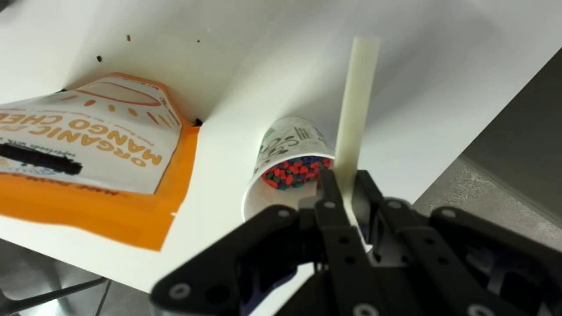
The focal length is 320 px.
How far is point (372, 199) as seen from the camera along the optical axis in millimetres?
137

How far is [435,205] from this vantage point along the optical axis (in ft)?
4.49

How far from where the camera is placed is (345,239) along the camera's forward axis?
0.323 ft

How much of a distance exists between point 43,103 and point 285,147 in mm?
147

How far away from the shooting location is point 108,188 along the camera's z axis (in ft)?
0.43

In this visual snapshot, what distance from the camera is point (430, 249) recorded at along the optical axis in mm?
94

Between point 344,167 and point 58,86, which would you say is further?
point 58,86

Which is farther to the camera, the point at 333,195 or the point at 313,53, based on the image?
the point at 313,53

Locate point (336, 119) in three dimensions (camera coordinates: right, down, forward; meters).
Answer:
(0.052, -0.040, 0.315)

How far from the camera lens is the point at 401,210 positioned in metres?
0.12

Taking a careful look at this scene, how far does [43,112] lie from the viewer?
176 millimetres

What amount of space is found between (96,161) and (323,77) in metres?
0.20

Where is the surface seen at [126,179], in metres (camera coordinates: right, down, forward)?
(-0.074, 0.010, 0.152)

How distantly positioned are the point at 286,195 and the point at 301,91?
3.86 inches

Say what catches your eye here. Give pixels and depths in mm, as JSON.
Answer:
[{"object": "spoon", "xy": [358, 108], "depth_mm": 148}, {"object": "cup", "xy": [291, 138], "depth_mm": 241}]

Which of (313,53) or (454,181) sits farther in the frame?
(454,181)

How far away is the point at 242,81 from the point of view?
0.957 ft

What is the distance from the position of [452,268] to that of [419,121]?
26.4 centimetres
